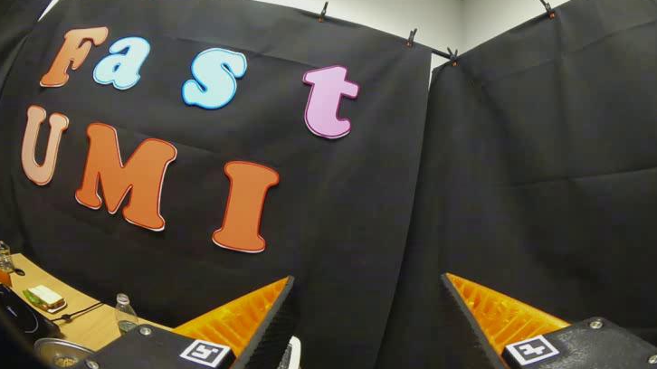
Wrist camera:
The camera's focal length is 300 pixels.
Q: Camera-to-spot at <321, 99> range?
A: 799 millimeters
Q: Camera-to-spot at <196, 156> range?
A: 728 millimeters
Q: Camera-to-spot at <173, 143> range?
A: 712 millimeters
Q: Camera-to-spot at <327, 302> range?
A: 783 millimeters
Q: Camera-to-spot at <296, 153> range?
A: 787 millimeters
